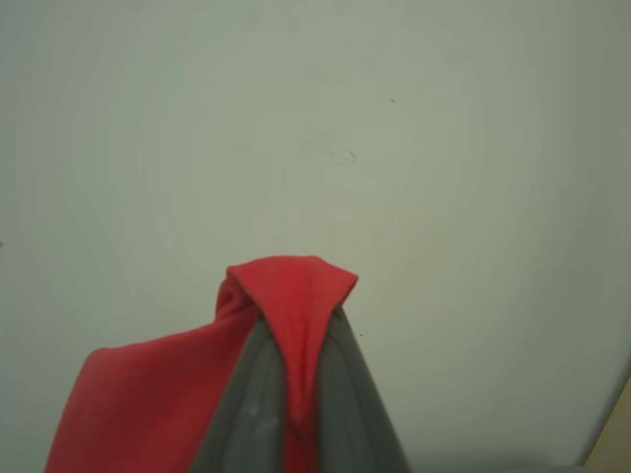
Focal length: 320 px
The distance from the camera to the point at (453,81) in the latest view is forty-seven centimetres.
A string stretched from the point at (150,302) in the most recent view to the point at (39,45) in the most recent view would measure thirty-four centimetres.
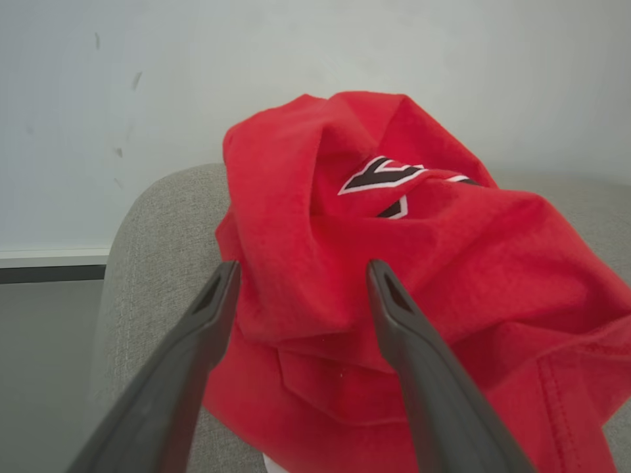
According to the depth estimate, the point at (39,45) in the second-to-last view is thirty-seven centimetres from the camera.
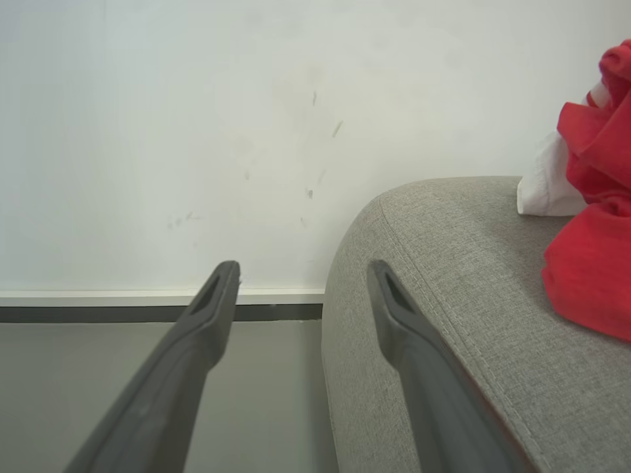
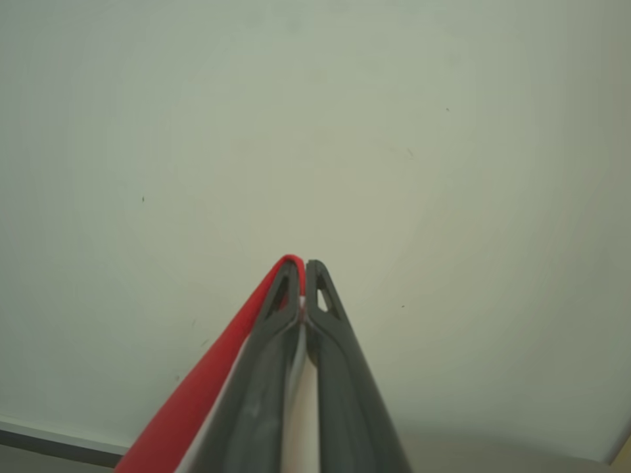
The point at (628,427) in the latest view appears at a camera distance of seventy-six centimetres.
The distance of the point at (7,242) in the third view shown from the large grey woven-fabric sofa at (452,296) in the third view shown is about sixty-one centimetres.
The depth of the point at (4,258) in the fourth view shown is fifty-six centimetres.
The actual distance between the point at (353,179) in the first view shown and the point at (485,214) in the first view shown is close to twenty-four centimetres.
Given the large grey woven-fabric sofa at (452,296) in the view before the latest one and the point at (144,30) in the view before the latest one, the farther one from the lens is the point at (144,30) in the view before the latest one.
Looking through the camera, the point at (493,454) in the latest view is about fifty-eight centimetres away.
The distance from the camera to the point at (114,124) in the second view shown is thirty-seven centimetres.
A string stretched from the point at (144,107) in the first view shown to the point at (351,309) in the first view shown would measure forty-one centimetres.
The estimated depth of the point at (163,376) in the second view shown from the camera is seven centimetres.
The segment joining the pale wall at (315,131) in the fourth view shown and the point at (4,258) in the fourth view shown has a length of sixty-one centimetres.
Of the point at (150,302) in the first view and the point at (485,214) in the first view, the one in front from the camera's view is the point at (150,302) in the first view.
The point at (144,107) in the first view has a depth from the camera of forty-one centimetres.
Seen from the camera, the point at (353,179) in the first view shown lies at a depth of forty-eight centimetres.
